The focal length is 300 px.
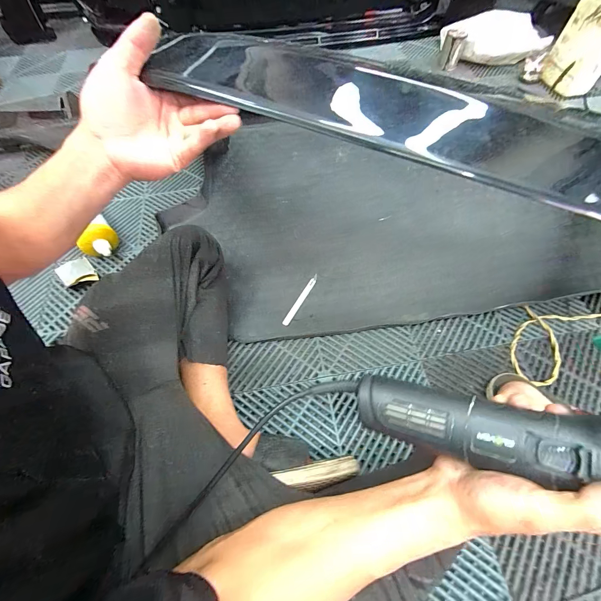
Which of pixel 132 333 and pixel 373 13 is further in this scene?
pixel 373 13

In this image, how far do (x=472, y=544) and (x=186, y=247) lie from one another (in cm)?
68.1

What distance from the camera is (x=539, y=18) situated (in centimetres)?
122.7

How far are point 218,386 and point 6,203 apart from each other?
0.372m

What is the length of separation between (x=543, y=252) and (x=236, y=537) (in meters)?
0.830

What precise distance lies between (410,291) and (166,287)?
0.505m

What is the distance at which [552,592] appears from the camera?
43.6 cm

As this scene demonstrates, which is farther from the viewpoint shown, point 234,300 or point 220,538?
point 234,300

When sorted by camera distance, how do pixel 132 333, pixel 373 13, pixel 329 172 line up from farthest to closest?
1. pixel 373 13
2. pixel 329 172
3. pixel 132 333

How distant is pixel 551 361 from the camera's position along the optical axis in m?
0.591

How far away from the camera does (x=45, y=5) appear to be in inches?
54.64

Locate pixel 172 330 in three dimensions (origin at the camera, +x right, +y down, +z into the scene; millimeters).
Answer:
(-206, 48, 483)

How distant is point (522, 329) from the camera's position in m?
0.620

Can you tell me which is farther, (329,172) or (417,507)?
(329,172)

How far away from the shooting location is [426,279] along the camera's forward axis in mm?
689

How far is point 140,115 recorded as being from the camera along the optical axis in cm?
28.9

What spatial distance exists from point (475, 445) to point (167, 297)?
47.0cm

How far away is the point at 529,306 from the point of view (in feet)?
2.105

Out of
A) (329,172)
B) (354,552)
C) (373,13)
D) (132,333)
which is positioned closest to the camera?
(354,552)

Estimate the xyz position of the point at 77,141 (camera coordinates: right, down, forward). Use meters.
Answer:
(-0.207, -0.148, 0.277)

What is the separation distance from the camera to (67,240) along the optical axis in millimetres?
337

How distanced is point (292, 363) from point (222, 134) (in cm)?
43.6

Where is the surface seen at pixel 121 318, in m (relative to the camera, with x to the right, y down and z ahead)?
(-0.297, 0.029, 0.497)
